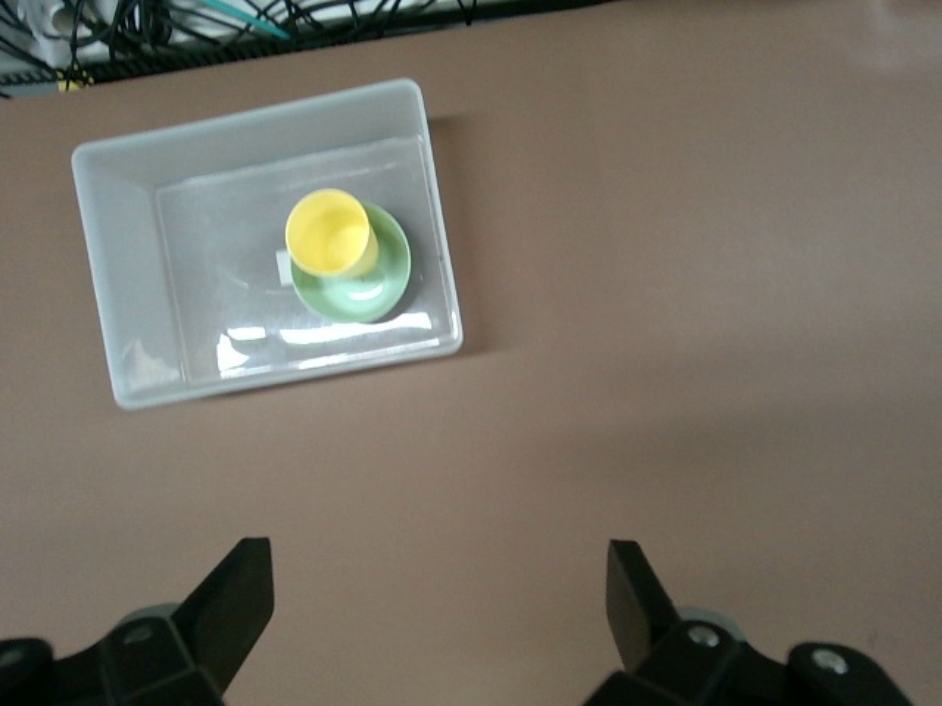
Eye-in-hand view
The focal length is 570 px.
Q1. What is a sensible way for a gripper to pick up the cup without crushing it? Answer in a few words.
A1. Grip its rim gently

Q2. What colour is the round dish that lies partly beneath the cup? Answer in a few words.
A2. Light green

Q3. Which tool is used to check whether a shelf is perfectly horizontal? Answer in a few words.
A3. A spirit level

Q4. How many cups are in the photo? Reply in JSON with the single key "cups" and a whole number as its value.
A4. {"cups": 1}

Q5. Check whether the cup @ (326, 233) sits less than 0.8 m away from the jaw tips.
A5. Yes.

